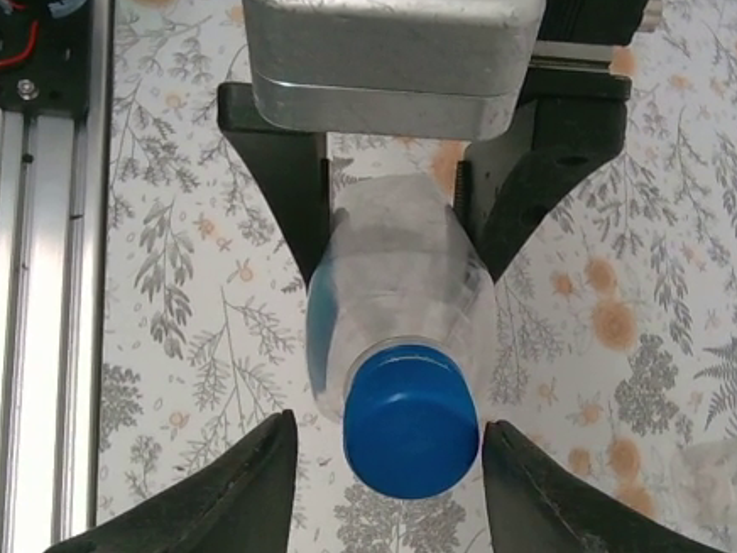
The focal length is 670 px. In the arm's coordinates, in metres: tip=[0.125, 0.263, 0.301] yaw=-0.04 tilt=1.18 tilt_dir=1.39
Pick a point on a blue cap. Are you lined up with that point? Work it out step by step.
Blue cap: at (411, 420)
Spot straight below the gripper: (389, 432)
Gap right in the picture ≈ 0.001 m
Gap up in the picture ≈ 0.001 m
Picture right, in the arm's axes = (cos(yaw), sin(yaw)) = (cos(-0.04), sin(-0.04)) = (0.999, -0.040)
Picture up, in the arm's axes = (-sin(yaw), cos(yaw)) = (0.040, 0.999)
Move = gap right · picture right + gap up · picture up = 0.001 · (0.999, -0.040) + 0.001 · (0.040, 0.999) = (0.001, 0.001) m
Target = tip + move = (0.125, 0.263) + (0.001, 0.001) = (0.126, 0.264) m
Distance to move = √(0.001² + 0.001²) = 0.001 m
Lined up (within 0.02 m)? 0.001 < 0.02, so yes
